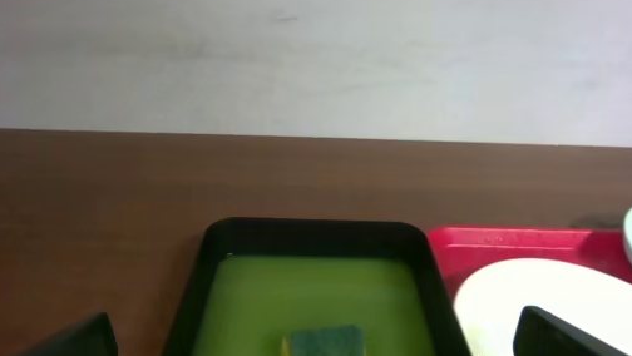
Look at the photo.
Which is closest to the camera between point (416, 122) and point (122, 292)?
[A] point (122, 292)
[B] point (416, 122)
[A] point (122, 292)
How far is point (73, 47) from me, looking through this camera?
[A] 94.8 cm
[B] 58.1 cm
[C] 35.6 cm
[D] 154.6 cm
[B] 58.1 cm
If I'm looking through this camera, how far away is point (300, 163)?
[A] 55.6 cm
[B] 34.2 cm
[A] 55.6 cm
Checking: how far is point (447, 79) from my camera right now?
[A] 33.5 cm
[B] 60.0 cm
[B] 60.0 cm
